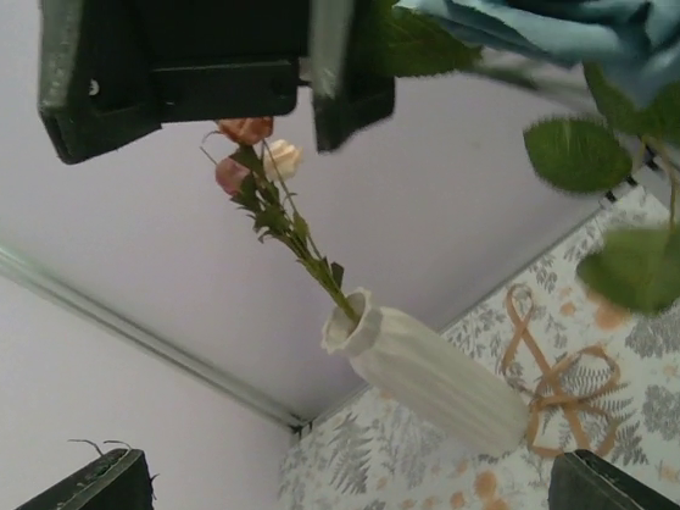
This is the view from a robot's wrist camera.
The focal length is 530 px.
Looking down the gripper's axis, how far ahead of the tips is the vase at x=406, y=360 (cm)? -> 35.1 centimeters
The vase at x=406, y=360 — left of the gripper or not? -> no
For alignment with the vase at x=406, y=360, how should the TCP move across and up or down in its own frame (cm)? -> 5.4 centimeters to the right / 19.6 centimeters down
